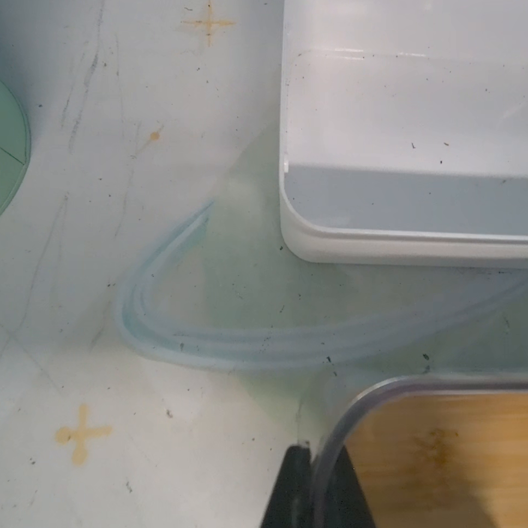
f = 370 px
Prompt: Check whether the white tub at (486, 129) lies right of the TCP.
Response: yes

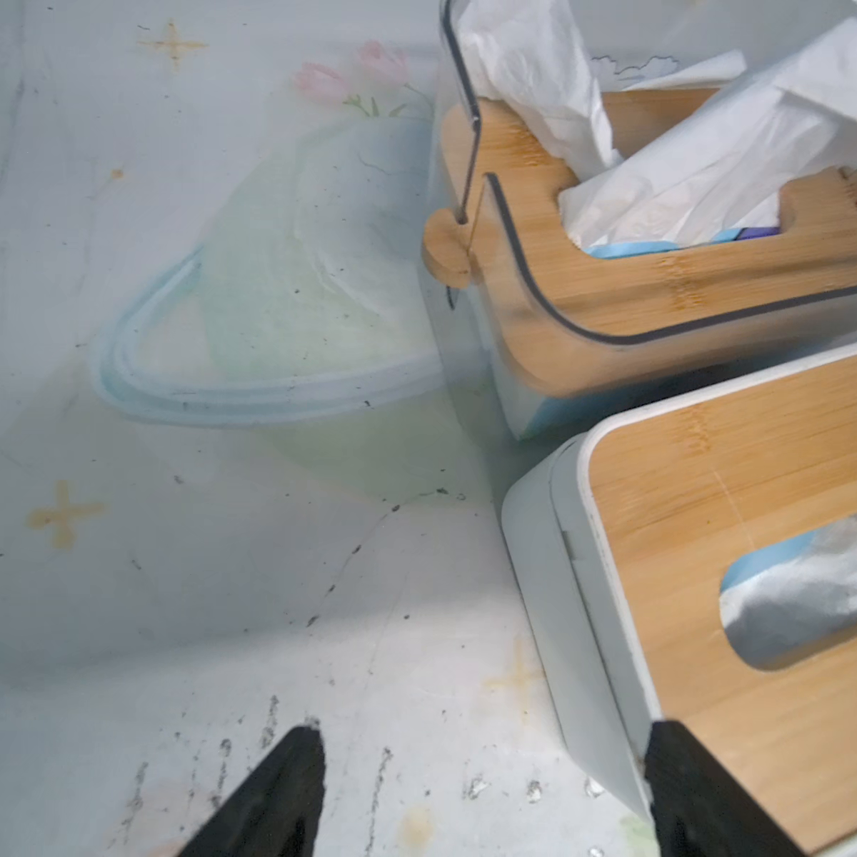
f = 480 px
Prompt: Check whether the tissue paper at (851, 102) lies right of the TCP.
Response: yes

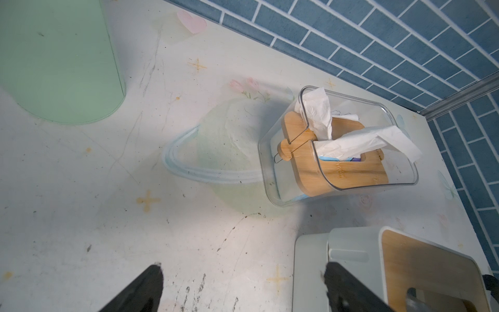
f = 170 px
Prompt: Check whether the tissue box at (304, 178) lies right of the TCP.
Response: yes

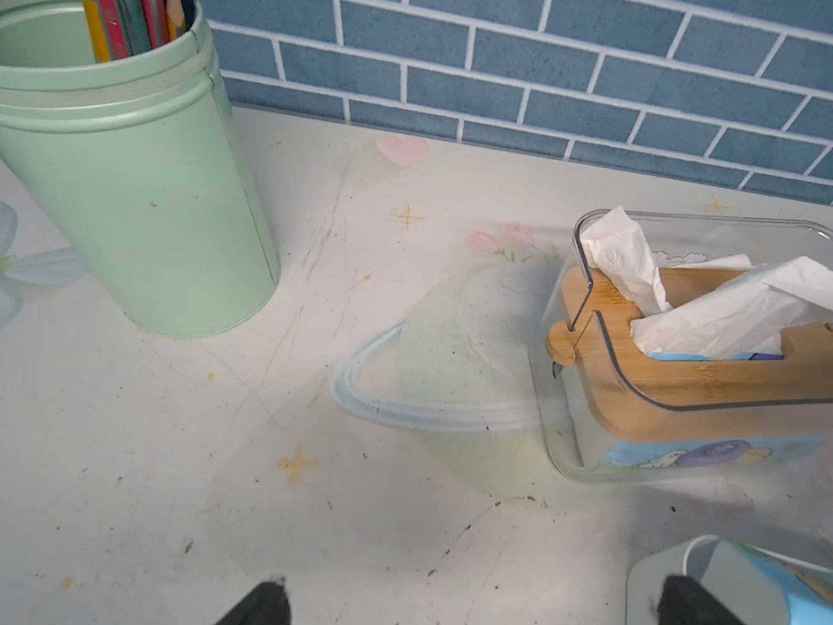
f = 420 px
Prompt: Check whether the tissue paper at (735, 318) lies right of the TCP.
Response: yes

